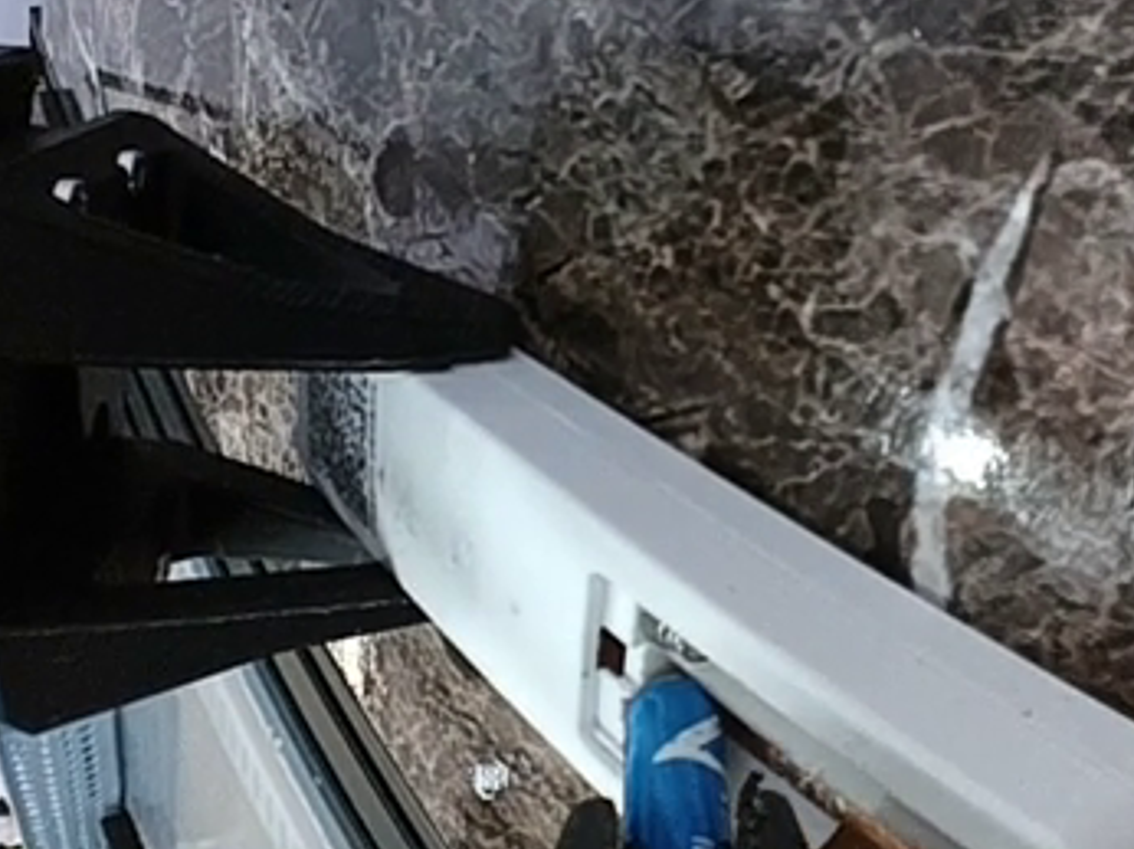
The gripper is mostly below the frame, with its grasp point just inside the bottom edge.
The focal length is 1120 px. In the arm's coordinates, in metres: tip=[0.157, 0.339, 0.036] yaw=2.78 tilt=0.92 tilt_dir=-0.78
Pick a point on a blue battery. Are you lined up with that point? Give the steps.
Blue battery: at (680, 824)
Spot straight below the gripper: (678, 841)
Offset right in the image ~ 0.001 m
Offset up in the image ~ 0.004 m
Image right, in the arm's axes = (cos(yaw), sin(yaw)) = (cos(2.78), sin(2.78)) = (-0.935, 0.354)
Image up, in the arm's axes = (-sin(yaw), cos(yaw)) = (-0.354, -0.935)
Move = offset right * image right + offset up * image up = 0.001 * (-0.935, 0.354) + 0.004 * (-0.354, -0.935) = (-0.002, -0.003) m
Target = tip + move = (0.157, 0.339) + (-0.002, -0.003) = (0.155, 0.336) m
Length of the move = sqrt((-0.002)**2 + (-0.003)**2) = 0.004 m
Lined up (within 0.02 m)? 0.004 < 0.02, so yes
